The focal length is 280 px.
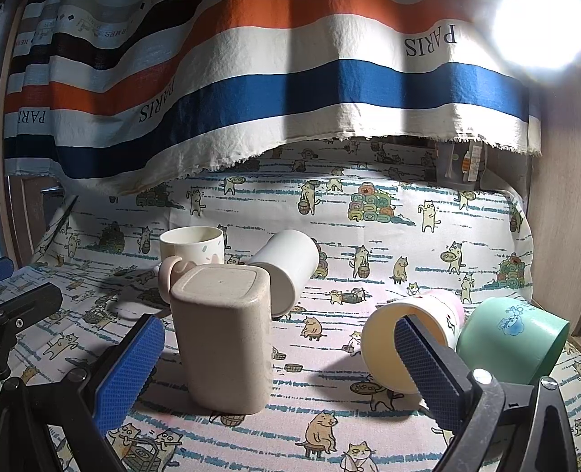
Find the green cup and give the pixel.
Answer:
(512, 344)

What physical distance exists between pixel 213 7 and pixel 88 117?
31.6cm

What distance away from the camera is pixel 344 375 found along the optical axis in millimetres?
223

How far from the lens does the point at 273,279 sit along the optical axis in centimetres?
29.9

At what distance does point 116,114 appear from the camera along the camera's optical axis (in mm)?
422

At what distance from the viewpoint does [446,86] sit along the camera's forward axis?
1.020 feet

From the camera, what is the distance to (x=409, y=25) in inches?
13.16

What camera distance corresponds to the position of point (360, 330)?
292 mm

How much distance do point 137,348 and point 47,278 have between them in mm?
481

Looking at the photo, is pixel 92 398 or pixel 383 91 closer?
pixel 92 398

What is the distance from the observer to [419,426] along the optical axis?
0.156 metres

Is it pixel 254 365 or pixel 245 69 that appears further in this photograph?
pixel 245 69

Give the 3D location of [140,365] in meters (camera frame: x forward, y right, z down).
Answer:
(0.084, -0.055, 0.048)

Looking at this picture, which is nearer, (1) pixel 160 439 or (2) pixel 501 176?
(1) pixel 160 439

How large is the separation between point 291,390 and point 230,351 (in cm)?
8.0

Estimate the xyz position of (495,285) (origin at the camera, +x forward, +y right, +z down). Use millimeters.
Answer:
(380, 358, 85)

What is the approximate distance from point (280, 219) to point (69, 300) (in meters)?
0.359

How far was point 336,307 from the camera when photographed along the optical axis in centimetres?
34.1
